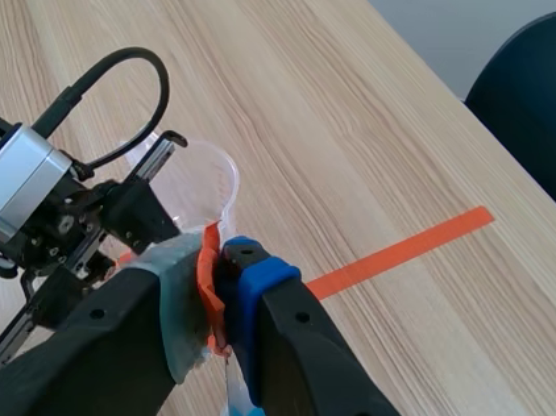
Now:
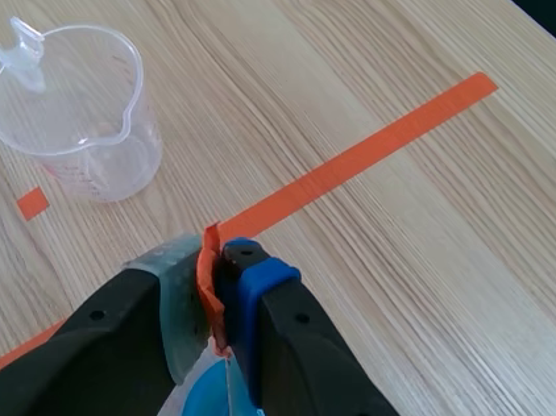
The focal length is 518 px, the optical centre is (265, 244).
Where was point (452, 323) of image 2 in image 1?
[444, 396]
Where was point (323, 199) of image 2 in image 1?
[354, 288]
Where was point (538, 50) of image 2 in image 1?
[527, 195]
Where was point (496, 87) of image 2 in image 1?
[493, 219]
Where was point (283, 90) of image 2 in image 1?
[331, 200]
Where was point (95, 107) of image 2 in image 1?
[186, 195]
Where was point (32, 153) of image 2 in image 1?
hidden
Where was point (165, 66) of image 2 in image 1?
[241, 169]
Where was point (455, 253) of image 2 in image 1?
[451, 342]
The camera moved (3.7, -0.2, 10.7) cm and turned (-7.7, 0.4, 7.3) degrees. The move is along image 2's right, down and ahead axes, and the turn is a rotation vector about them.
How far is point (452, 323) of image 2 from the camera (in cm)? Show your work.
In image 1: (444, 396)
Lens distortion: small
With the camera's turn undone = (444, 396) rotated by (7.7, -0.4, -7.3) degrees = (448, 300)
Shift in y = 300 - 323 = -23 px
Pixels from centre = 300 - 244 = 56 px
Depth = (focal length * move down - pixels from centre * move ahead) / shift = (518 * (-0.2) - 56 * 10.7) / (-23) = (-103.6 - 599.2) / (-23) = -702.8 / (-23) = 30.6 cm
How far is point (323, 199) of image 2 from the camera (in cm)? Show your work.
In image 1: (354, 288)
Lens distortion: small
With the camera's turn undone = (354, 288) rotated by (7.7, -0.4, -7.3) degrees = (351, 207)
Shift in x = 351 - 323 = 28 px
Pixels from centre = 351 - 265 = 86 px
Depth = (focal length * move right - pixels from centre * move ahead) / shift = (518 * 3.7 - 86 * 10.7) / 28 = (1916.6 - 920.2) / 28 = 996.4 / 28 = 35.6 cm
